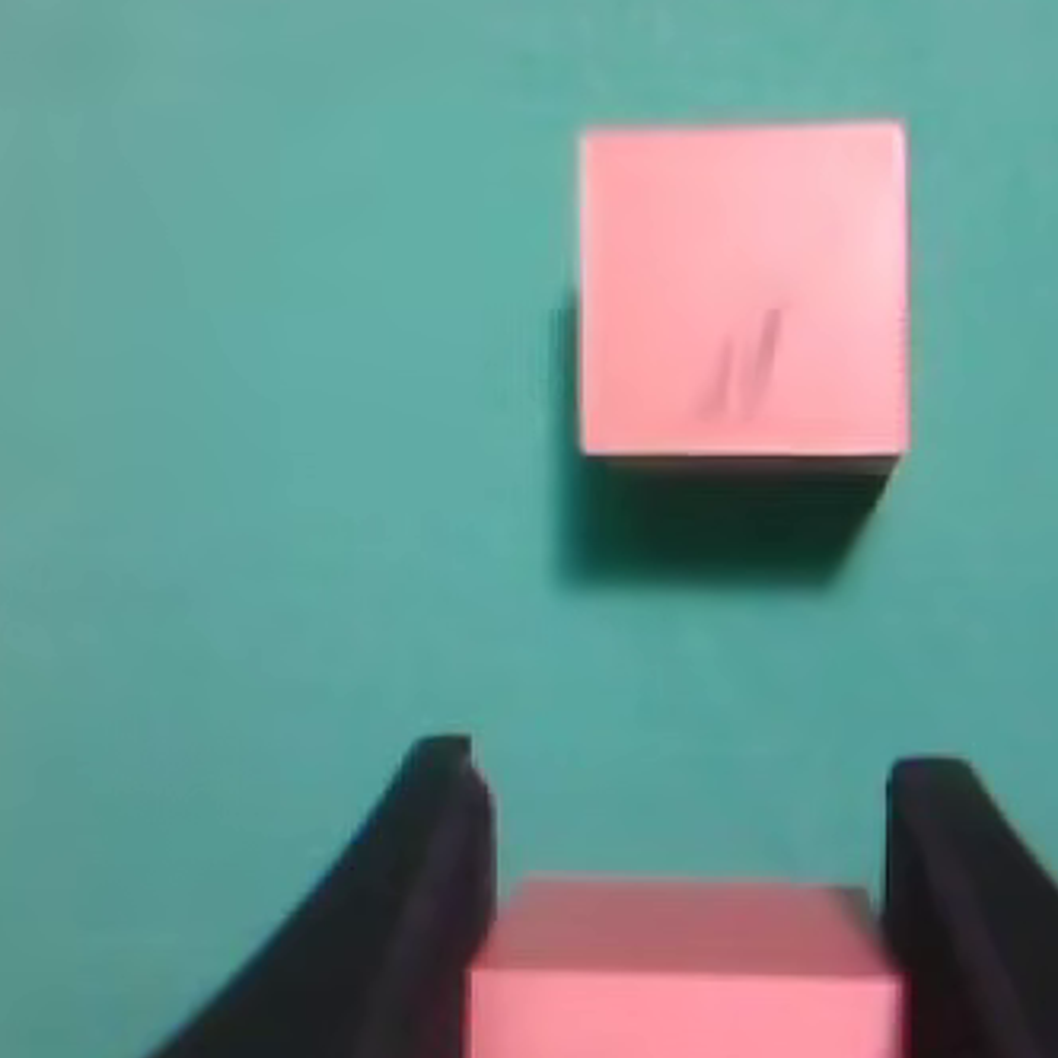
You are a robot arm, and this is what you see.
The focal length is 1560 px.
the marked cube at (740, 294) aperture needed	3 centimeters
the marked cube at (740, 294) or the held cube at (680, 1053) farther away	the marked cube
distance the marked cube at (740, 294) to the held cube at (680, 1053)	7 centimeters
